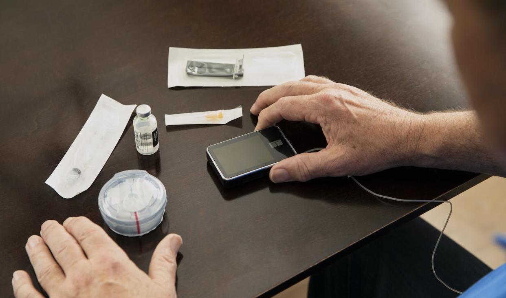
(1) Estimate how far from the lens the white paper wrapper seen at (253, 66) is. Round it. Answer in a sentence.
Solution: The photo places the white paper wrapper seen at (253, 66) at a depth of 101 cm.
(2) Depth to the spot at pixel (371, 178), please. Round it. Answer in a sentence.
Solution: From where the picture was taken, the spot at pixel (371, 178) is about 88 cm away.
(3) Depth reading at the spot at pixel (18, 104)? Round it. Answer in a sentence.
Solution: The z-distance from the camera to the spot at pixel (18, 104) is 94 cm.
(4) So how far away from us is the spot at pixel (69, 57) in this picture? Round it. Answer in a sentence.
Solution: The camera sees the spot at pixel (69, 57) at a depth of 100 cm.
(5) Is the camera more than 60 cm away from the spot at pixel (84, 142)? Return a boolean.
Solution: true
